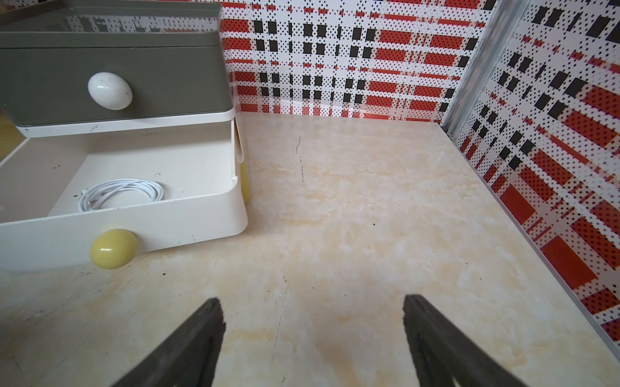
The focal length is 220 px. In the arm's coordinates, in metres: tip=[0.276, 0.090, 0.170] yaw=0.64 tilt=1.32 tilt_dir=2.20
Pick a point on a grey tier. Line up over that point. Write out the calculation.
Grey tier: pixel (150, 67)
Spot straight below the gripper: below the picture
Offset right in the picture ~ -0.152 m
Offset up in the picture ~ 0.181 m
Picture right, in the arm's axes = (cos(yaw), sin(yaw)) = (cos(0.64), sin(0.64)) = (0.802, 0.597)
Picture up, in the arm's axes = (-sin(yaw), cos(yaw)) = (-0.597, 0.802)
Move = offset right * picture right + offset up * picture up = -0.152 * (0.802, 0.597) + 0.181 * (-0.597, 0.802) = (-0.230, 0.054) m
Goal = tip + move = (0.276, 0.090) + (-0.230, 0.054) = (0.046, 0.144) m
Distance to move = sqrt((-0.230)**2 + 0.054**2) = 0.236 m
Lined up to begin with (within 0.02 m)? 0.236 >= 0.02, so no
